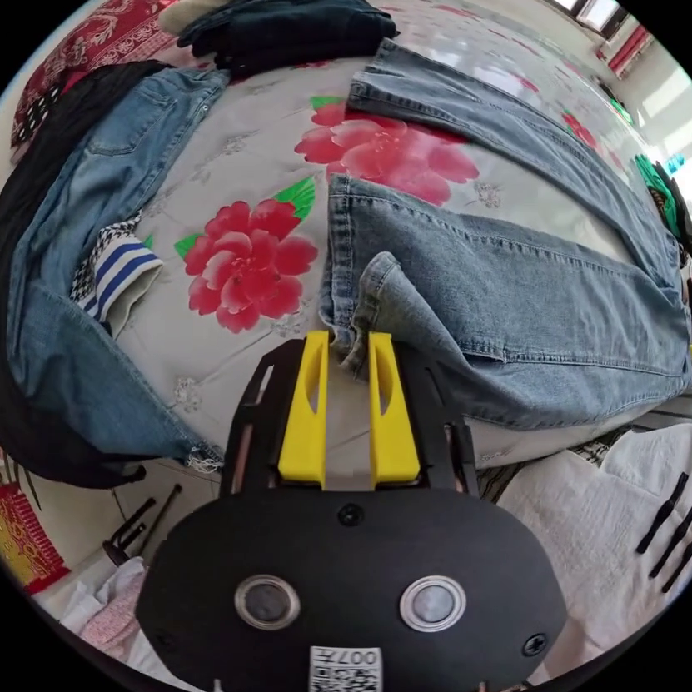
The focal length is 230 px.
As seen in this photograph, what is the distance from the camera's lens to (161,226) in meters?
0.192

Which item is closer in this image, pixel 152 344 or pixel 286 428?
pixel 286 428

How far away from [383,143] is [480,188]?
0.375 ft

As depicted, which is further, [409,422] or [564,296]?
[564,296]

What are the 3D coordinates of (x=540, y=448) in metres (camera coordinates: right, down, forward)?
(0.214, 0.118, 0.190)

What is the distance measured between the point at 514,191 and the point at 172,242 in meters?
0.379

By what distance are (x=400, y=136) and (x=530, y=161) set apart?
188 millimetres

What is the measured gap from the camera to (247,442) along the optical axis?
0.228 feet

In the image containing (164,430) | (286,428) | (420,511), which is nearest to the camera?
(420,511)

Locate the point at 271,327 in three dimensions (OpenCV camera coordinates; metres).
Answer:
(-0.060, -0.014, 0.183)

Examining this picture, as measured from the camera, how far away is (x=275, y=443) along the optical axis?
0.227 feet

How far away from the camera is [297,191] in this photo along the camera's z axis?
0.188 metres

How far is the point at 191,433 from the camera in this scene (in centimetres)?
17.8

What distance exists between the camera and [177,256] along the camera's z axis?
0.190 m

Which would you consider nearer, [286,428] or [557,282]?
[286,428]

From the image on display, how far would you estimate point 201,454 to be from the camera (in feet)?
0.572

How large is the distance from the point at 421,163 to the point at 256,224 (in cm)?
17.7

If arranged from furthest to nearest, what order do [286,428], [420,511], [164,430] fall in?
[164,430] → [286,428] → [420,511]

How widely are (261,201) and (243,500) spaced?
0.231 m

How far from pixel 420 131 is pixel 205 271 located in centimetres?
27.8

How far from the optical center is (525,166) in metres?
0.187

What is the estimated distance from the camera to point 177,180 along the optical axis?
0.194 meters

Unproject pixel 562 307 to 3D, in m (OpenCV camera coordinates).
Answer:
(0.234, -0.038, 0.184)
